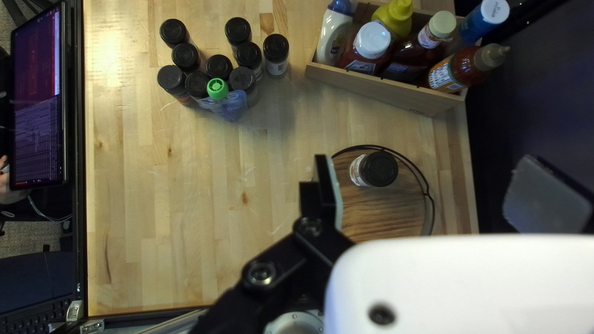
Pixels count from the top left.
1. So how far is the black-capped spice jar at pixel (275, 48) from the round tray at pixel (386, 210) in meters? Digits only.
0.361
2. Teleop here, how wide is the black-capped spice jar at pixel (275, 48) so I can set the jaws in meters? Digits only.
0.040
